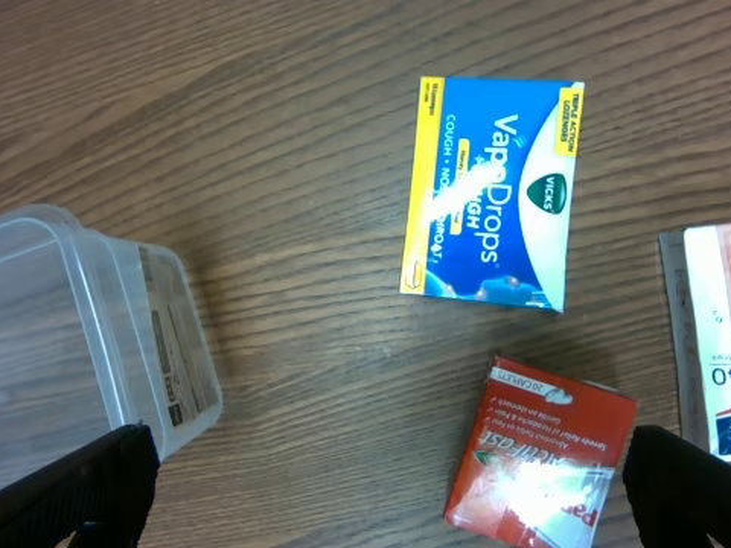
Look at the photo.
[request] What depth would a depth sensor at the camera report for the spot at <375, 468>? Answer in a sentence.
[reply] The depth of the spot at <375, 468> is 27.9 cm.
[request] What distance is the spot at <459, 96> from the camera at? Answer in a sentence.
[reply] The spot at <459, 96> has a depth from the camera of 24.4 cm.
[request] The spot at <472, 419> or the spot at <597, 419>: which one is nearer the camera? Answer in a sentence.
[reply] Checking the spot at <472, 419> against the spot at <597, 419>, the one with less depth is the spot at <597, 419>.
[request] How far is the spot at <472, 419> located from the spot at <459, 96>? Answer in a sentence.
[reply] The distance separating the spot at <472, 419> and the spot at <459, 96> is roughly 17.0 cm.
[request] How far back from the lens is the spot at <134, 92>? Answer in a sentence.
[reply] Along the camera's viewing axis, the spot at <134, 92> is 31.1 cm out.
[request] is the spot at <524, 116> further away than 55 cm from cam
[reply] nope
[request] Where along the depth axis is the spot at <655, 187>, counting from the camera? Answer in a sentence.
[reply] Looking through the camera, the spot at <655, 187> is about 25.1 cm away.
